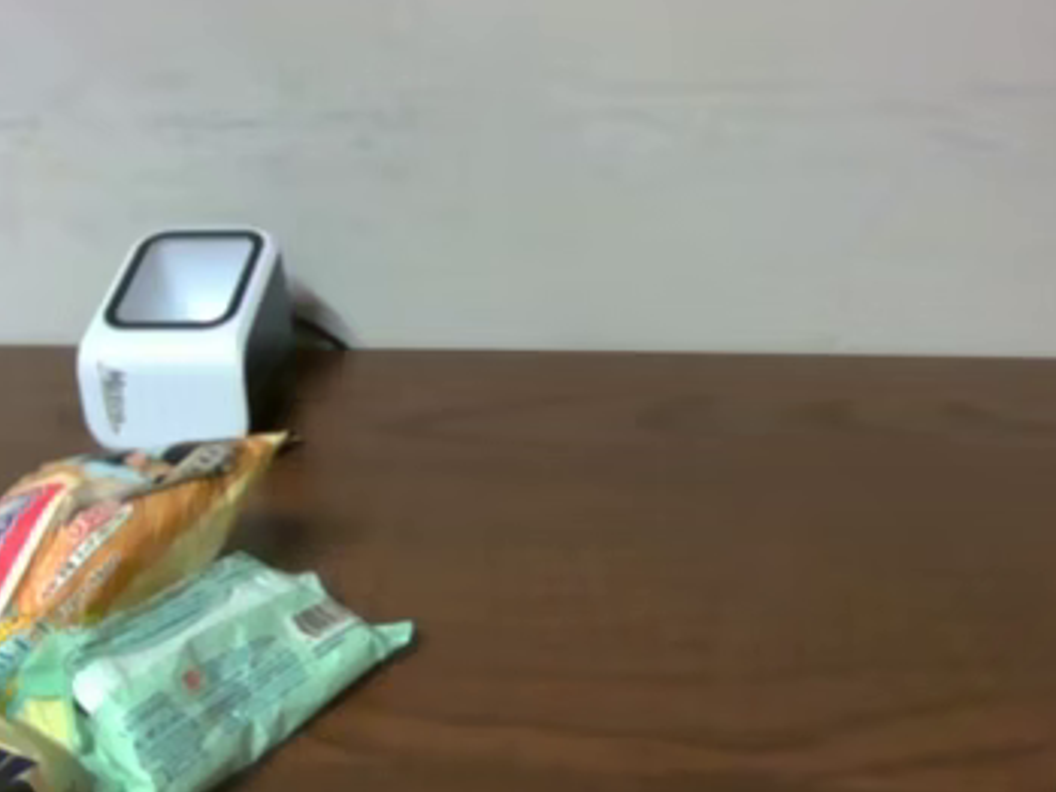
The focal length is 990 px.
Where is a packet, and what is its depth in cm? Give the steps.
Location: (198, 675)
Edges: (169, 594), (273, 747)
Span in the image = √((273 − 169)² + (747 − 594)²) = 185 px
Real span ≈ 6.3 cm
Distance from the camera = focal length × real span ÷ span in the image = 990 × 6.3 ÷ 185 = 33.7 cm
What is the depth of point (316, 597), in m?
0.361
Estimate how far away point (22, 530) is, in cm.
32.5
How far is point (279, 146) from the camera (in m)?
0.566
